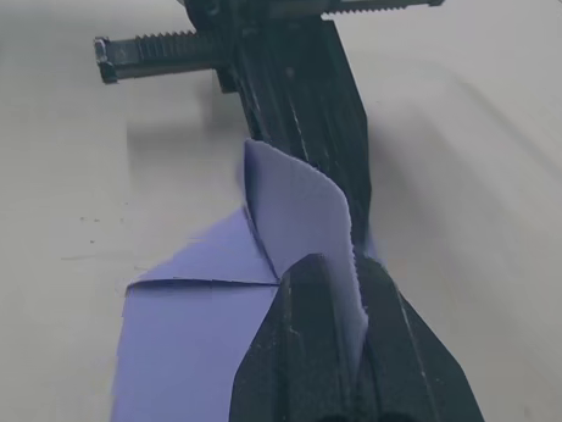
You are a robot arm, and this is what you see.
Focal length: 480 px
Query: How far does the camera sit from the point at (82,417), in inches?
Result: 4.3 inches
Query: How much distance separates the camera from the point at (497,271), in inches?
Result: 5.7 inches
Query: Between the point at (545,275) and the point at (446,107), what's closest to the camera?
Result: The point at (545,275)
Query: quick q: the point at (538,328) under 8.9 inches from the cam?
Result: Yes
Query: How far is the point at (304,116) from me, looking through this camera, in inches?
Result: 5.6 inches
